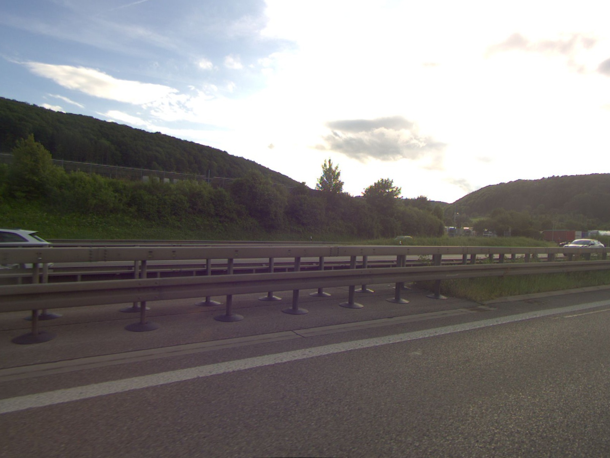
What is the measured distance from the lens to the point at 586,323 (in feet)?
21.8

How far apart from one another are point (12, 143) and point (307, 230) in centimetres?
3119

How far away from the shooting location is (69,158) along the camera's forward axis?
39070 millimetres

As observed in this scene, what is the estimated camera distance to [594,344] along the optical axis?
17.7ft

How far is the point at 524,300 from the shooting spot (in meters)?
8.81

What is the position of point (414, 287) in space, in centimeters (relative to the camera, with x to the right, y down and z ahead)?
(290, 148, 1000)

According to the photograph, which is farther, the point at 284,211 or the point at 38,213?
the point at 284,211

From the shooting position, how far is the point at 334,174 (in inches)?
2146

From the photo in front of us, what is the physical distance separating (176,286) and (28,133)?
3595 cm

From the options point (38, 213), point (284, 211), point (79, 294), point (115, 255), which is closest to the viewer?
point (79, 294)

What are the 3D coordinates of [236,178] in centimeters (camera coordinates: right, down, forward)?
(-856, -607, 4688)

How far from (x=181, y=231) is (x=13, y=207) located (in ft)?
45.5

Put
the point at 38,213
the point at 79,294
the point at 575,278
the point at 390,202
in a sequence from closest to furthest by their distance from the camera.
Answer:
the point at 79,294 → the point at 575,278 → the point at 38,213 → the point at 390,202

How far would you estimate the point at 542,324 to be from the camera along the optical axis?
655 cm

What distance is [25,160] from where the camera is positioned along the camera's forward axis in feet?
103

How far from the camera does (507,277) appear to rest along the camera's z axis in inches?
403

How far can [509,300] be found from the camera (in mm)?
8717

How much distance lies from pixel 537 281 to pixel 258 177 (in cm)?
3925

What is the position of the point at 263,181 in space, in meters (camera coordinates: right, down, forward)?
(-5.32, -5.90, 48.03)

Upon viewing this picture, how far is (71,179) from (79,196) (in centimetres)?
269

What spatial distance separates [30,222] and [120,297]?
3260cm

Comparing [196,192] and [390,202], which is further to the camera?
[390,202]
